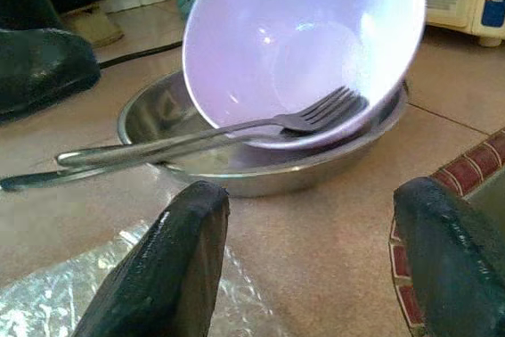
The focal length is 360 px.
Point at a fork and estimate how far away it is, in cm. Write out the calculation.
Location: (327, 110)
Edge pixels: (92, 165), (354, 103)
Apparent size = √((354 − 92)² + (165 − 103)²) = 269 px
Real size ≈ 15.0 cm
Depth = focal length × real size / apparent size = 360 × 15.0 / 269 = 20.1 cm
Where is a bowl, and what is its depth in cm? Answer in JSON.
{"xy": [281, 31], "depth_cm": 24.3}
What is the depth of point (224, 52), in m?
0.23
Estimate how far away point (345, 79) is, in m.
0.23
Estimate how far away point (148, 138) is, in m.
0.23
